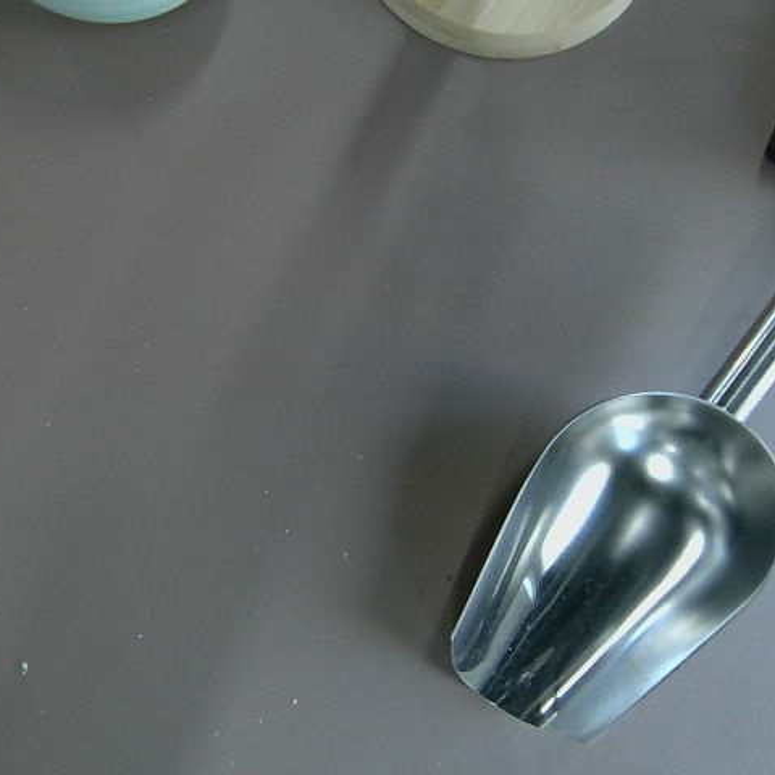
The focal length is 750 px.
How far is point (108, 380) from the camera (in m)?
0.326
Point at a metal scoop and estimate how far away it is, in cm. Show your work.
Location: (646, 525)
Edge pixels: (582, 414), (746, 601)
Size in pixels = √((746 - 582)² + (601 - 414)²) = 249 px
Real size ≈ 9.7 cm
Distance = focal length × real size / size in pixels = 750 × 9.7 / 249 = 29.2 cm
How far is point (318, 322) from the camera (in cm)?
33.3
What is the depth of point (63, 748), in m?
0.306
